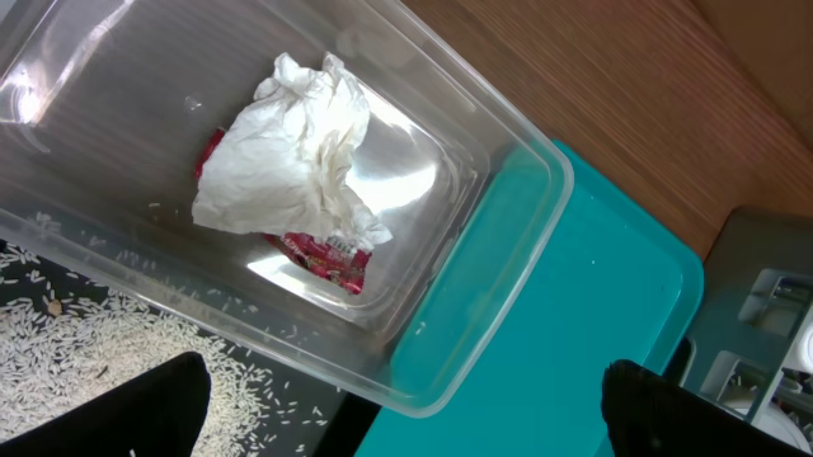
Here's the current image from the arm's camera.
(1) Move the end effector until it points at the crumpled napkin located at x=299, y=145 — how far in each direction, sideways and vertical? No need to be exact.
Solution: Left: 7 cm / up: 1 cm.
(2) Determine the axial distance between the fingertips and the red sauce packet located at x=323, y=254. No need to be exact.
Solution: 17 cm.
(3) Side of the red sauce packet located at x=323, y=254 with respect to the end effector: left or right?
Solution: Left.
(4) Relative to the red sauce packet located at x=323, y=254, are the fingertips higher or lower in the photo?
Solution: Lower.
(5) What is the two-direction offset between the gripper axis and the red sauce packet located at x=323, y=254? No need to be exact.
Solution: Left: 6 cm / down: 6 cm.
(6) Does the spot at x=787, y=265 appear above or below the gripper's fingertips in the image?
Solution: Above.
